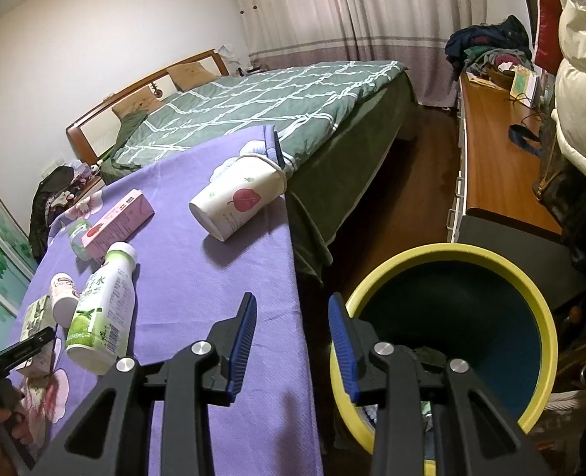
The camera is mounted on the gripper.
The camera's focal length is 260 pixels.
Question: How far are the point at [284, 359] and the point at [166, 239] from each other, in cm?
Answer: Roughly 21.9 cm.

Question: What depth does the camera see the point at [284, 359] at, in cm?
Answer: Roughly 15.8 cm.

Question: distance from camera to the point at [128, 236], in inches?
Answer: Roughly 12.6 in.

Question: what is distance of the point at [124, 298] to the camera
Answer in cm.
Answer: Roughly 20.2 cm.

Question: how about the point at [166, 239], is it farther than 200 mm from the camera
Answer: Yes.

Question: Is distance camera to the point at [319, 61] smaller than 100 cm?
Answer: No.

